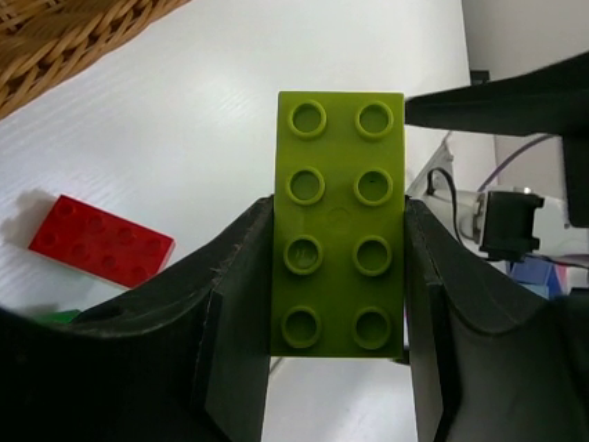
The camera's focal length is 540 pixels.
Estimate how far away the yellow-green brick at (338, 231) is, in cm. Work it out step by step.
Actual size ≈ 6.4 cm
Opposite edges: (335, 357), (342, 93)
Size in pixels = √((342 − 335)² + (357 − 93)²) = 264 px
Depth = focal length × actual size / size in pixels = 540 × 6.4 / 264 = 13.1 cm
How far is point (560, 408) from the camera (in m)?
0.040
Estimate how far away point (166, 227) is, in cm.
35.8
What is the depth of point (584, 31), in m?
0.808
